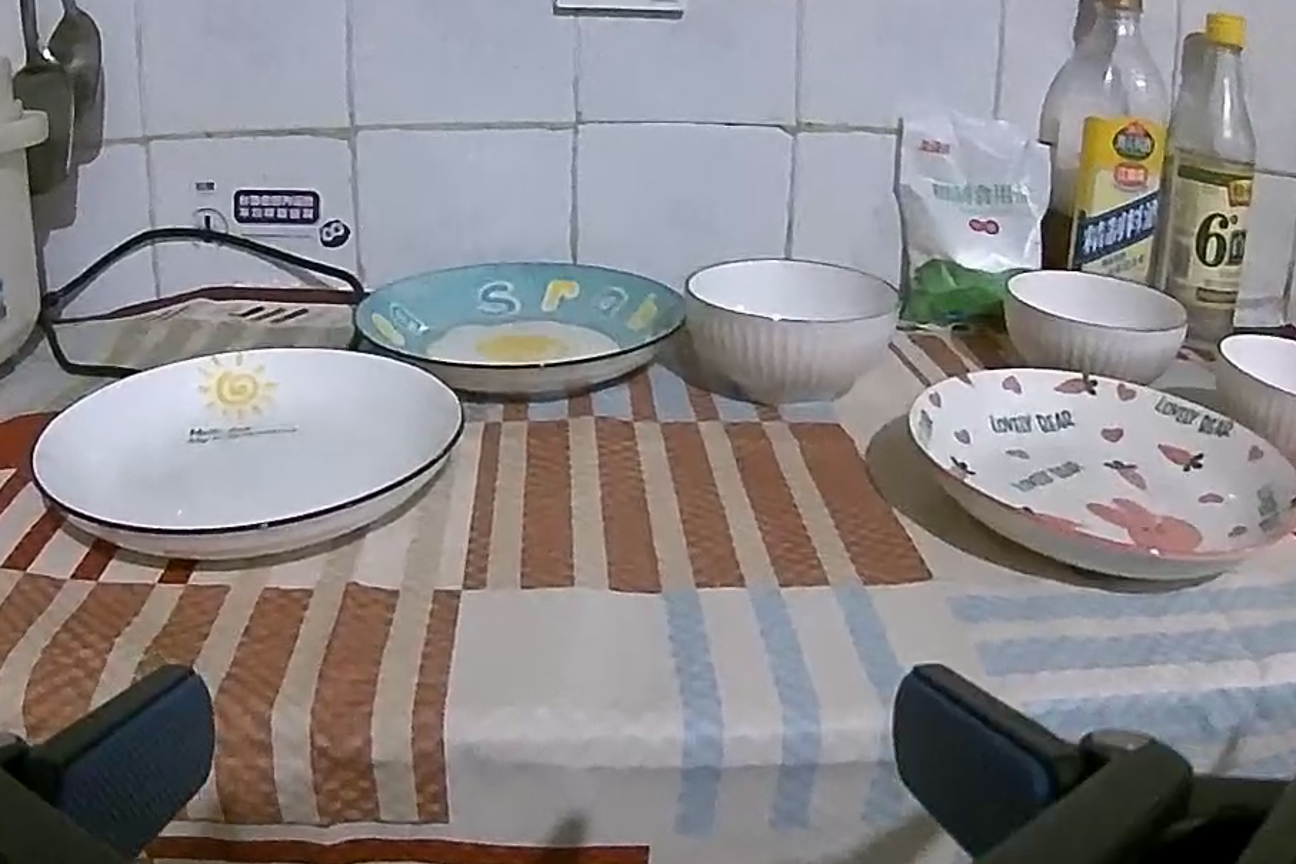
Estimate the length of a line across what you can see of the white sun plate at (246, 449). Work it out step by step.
True span ≈ 19.6 cm
Edge pixels: (35, 484), (460, 427)
Span in pixels = √((460 − 35)² + (484 − 427)²) = 429 px
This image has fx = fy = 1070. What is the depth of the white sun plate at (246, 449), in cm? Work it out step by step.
Distance = focal length × true span ÷ span in pixels = 1070 × 19.6 ÷ 429 = 48.9 cm
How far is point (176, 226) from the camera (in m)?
0.73
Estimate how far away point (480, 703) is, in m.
0.35
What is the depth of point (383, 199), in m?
0.73
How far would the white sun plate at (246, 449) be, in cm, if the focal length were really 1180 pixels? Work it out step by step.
Distance = focal length × true span ÷ span in pixels = 1180 × 19.6 ÷ 429 = 53.9 cm
